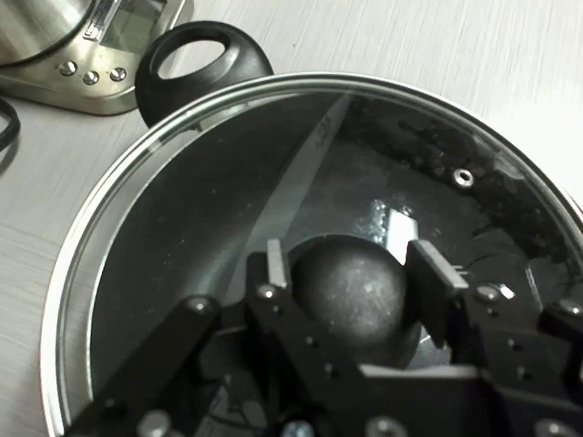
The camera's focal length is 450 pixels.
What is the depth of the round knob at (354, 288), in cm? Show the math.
Real size ≈ 5.3 cm
Edges: (303, 243), (417, 344)
Apparent size = sqrt((417 - 303)^2 + (344 - 243)^2) = 152 px
Distance from the camera = focal length * real size / apparent size = 450 * 5.3 / 152 = 15.7 cm
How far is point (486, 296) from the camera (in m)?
0.124
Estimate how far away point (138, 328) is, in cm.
20.6
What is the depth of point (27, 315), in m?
0.336
